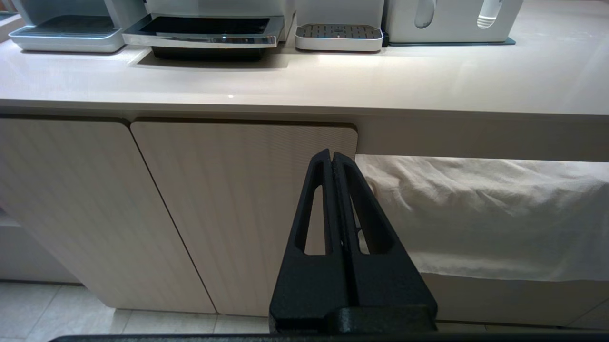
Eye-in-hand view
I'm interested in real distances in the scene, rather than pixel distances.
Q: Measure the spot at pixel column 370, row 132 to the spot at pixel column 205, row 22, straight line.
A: 41.6 centimetres
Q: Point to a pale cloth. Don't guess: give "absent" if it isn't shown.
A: column 476, row 214
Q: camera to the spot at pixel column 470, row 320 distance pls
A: 108.4 centimetres
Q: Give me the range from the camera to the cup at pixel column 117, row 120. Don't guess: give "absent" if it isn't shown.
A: absent
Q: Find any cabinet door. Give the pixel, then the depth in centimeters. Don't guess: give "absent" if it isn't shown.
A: column 238, row 214, 69.7 centimetres
